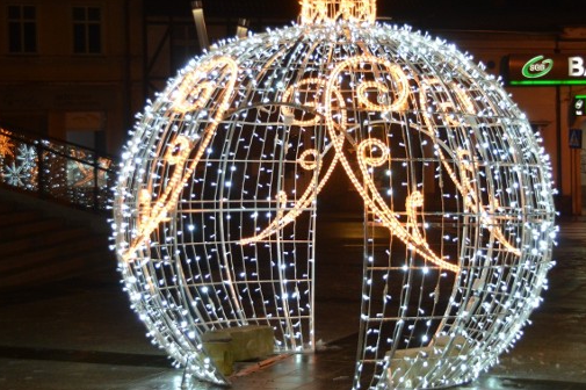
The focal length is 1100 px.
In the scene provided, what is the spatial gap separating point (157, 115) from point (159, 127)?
93 mm

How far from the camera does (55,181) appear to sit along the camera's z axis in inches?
732

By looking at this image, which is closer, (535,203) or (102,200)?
(535,203)

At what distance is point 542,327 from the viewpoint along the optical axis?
36.3 feet

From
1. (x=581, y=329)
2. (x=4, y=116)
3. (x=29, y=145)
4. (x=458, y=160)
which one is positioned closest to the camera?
(x=458, y=160)

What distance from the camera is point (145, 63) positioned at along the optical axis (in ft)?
94.8

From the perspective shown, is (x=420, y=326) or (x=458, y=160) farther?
(x=420, y=326)

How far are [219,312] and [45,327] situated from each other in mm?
1940

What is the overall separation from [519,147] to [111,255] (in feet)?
32.9

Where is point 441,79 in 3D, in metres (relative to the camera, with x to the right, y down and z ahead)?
(1.11, -0.87, 8.21)

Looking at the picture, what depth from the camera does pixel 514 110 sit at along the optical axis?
8.38 metres

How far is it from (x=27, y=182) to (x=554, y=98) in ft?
55.0

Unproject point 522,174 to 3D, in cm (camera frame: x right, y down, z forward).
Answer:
(172, -15, 818)

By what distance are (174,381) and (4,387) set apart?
1306 millimetres

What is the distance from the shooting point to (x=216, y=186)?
9972mm

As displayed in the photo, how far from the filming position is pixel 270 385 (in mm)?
8458

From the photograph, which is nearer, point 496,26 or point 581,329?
point 581,329

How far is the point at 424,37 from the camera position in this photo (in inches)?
335

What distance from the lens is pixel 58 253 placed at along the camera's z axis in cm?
1648

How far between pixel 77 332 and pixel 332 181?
19.6 meters

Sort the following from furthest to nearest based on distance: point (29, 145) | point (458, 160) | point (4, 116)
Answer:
point (4, 116)
point (29, 145)
point (458, 160)

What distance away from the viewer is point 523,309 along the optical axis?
326 inches

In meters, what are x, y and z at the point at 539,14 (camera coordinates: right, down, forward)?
(7.26, -5.33, 32.08)
